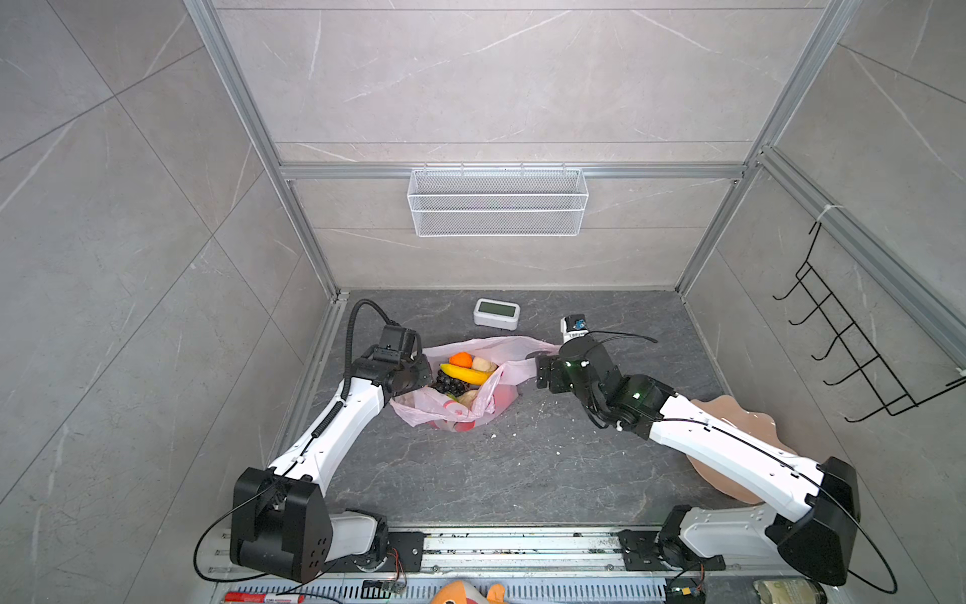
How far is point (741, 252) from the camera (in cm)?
99.8
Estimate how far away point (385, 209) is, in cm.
103.5
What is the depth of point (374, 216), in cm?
105.4
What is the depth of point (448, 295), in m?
1.222
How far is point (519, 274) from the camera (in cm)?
122.3
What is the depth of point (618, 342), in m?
1.103
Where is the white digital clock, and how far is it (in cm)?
(494, 314), 110.7 cm
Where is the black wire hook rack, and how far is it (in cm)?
(809, 288), 78.4 cm
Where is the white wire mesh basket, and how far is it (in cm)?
(439, 209), 89.9 cm
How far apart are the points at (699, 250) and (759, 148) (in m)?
0.320
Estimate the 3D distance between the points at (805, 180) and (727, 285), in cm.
32.9
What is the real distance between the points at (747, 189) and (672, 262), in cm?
28.6
